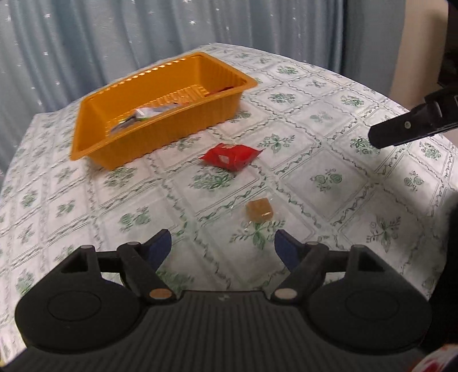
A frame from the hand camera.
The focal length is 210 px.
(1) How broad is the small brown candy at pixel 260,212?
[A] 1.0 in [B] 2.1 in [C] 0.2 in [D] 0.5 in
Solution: [A] 1.0 in
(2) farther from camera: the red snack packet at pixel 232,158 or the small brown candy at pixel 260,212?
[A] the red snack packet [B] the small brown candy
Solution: [A] the red snack packet
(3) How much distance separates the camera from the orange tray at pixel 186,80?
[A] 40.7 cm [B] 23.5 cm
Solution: [A] 40.7 cm
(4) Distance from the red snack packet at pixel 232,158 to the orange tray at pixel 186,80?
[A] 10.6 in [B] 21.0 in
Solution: [A] 10.6 in
